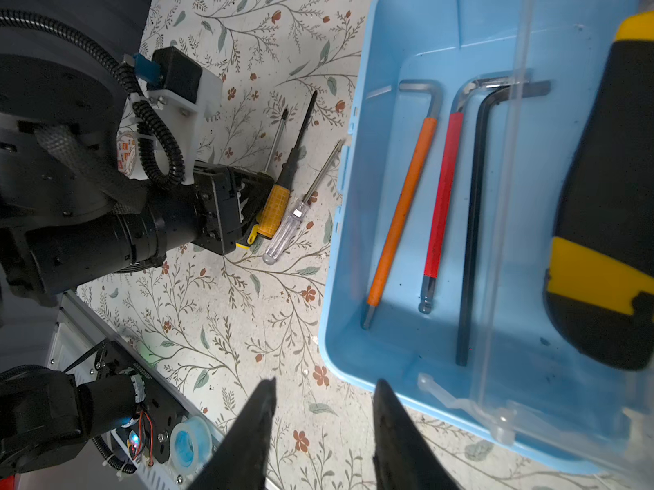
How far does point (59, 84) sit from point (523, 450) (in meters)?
0.285

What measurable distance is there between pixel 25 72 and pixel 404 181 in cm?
24.6

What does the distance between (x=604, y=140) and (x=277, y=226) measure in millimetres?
250

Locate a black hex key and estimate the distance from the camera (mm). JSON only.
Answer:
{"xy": [472, 221], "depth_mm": 214}

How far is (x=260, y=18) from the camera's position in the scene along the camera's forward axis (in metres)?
0.356

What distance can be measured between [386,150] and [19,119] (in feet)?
0.759

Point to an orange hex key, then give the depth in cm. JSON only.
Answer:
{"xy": [402, 212], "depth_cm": 23.6}

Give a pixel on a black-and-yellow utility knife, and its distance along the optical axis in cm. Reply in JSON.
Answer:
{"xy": [625, 191], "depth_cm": 11.3}

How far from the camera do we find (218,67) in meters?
0.387

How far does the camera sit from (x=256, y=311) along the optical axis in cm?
31.3

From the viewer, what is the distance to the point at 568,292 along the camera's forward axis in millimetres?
118

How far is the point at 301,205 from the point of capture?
28.8 cm

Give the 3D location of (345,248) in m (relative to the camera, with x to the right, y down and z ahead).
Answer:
(0.013, 0.002, 0.202)

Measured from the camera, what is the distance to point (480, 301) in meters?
0.211

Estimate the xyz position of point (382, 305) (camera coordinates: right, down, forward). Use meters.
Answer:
(0.048, 0.050, 0.244)

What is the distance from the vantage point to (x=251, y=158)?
0.340m

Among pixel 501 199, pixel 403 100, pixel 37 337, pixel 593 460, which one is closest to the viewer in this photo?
pixel 593 460

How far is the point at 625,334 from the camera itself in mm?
110

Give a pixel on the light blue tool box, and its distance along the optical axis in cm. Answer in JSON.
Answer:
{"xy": [339, 297], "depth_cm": 20.3}

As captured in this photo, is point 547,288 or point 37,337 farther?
point 37,337

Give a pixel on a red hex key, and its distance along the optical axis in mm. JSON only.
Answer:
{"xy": [442, 199], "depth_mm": 222}
